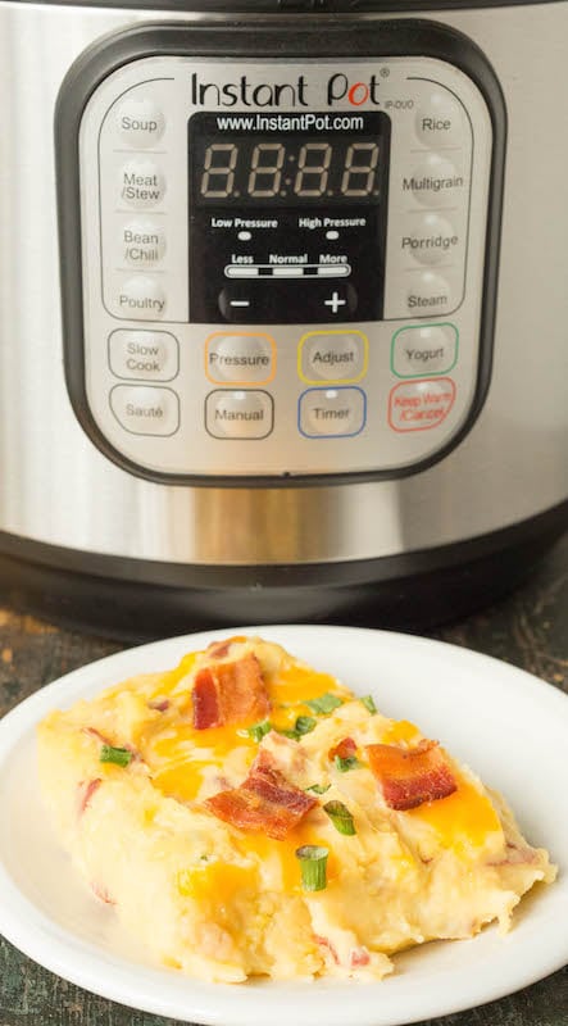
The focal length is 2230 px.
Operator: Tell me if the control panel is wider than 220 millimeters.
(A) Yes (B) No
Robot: (B) No
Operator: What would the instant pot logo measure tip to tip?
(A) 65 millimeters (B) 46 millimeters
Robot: (A) 65 millimeters
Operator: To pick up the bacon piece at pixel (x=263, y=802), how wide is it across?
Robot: 25 millimeters.
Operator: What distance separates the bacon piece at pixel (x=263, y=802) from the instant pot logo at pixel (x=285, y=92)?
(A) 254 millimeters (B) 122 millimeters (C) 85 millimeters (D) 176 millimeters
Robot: (A) 254 millimeters
